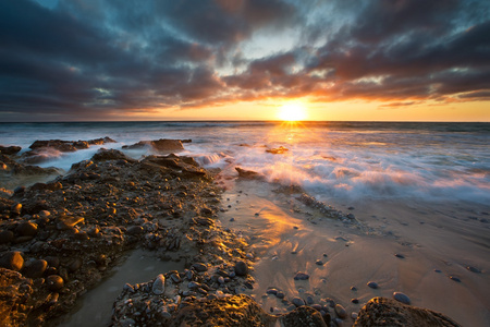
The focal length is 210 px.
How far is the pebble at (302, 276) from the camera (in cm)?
273.7
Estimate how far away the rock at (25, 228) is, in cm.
277.5
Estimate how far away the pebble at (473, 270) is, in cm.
293.3
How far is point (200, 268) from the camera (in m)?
2.68
